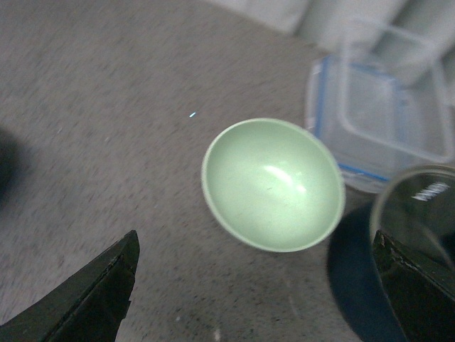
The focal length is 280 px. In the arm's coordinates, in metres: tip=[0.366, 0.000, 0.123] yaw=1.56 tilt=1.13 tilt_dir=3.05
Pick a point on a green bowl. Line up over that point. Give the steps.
Green bowl: at (274, 187)
Spot straight below the gripper: (197, 313)
Offset right in the picture ≈ 0.076 m
Offset up in the picture ≈ 0.131 m
Picture right, in the arm's axes = (cos(yaw), sin(yaw)) = (cos(1.56), sin(1.56)) = (0.011, 1.000)
Picture up, in the arm's axes = (-sin(yaw), cos(yaw)) = (-1.000, 0.011)
Move = offset right × picture right + offset up × picture up = 0.076 × (0.011, 1.000) + 0.131 × (-1.000, 0.011) = (-0.130, 0.077) m
Goal = tip + move = (0.366, 0.000) + (-0.130, 0.077) = (0.236, 0.077) m
Length of the move = √((-0.130)² + 0.077²) = 0.151 m
Lined up before moving (within 0.02 m)? 0.151 ≥ 0.02, so no
